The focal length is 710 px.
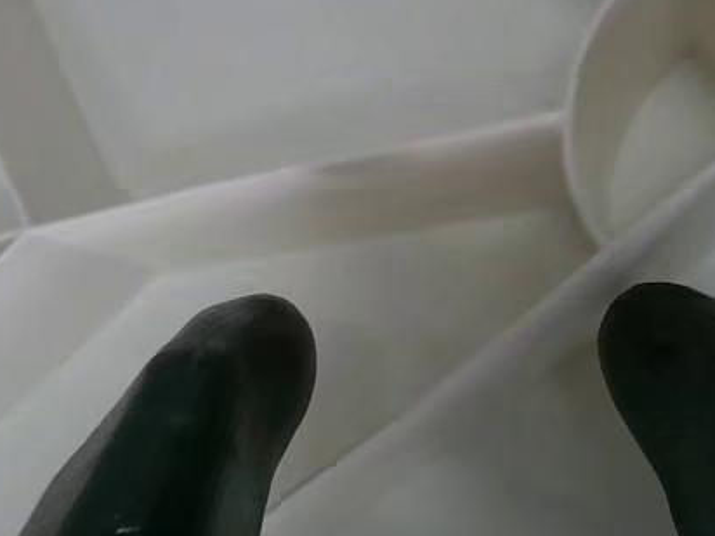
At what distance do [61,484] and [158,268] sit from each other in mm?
83

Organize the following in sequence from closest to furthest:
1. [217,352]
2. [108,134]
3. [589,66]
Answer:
[217,352] → [589,66] → [108,134]

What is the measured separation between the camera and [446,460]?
10.6cm

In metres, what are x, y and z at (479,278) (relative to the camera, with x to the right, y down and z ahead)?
(0.020, 0.002, 0.116)

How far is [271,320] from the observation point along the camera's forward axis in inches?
3.64

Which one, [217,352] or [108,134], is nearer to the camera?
[217,352]

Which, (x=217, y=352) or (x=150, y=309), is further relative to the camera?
(x=150, y=309)

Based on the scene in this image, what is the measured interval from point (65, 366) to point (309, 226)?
0.059m

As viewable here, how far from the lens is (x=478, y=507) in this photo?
4.01 inches

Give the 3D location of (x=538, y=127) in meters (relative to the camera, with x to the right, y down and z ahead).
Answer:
(0.029, -0.022, 0.110)

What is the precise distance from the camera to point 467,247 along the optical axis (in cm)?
11.9

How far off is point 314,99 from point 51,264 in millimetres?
61

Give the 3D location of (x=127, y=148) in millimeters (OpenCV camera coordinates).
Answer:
(-49, -26, 154)

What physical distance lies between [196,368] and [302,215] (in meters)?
0.059

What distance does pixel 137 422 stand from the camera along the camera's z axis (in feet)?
0.217

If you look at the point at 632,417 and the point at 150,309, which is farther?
the point at 150,309

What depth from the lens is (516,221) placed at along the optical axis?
4.59 inches

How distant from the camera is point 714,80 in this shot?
4.31 inches

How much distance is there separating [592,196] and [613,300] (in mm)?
21

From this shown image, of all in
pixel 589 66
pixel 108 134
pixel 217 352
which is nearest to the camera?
pixel 217 352

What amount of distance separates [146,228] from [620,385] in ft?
0.304

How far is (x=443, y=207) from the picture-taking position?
0.120m

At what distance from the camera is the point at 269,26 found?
14.8cm
